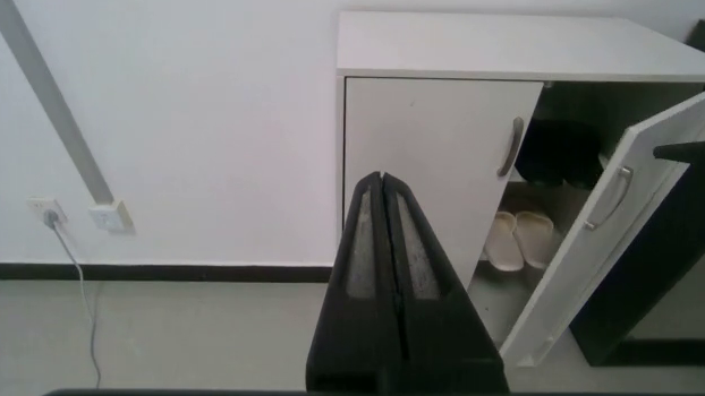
the spot at (206,147)-the spot at (304,300) closer to camera	The spot at (206,147)
the spot at (355,125)-the spot at (173,310) closer to camera	The spot at (355,125)
the spot at (147,14)-the spot at (61,237) closer to camera	The spot at (147,14)
point-to-point distance the spot at (61,237)–the spot at (304,300)	71.2 cm
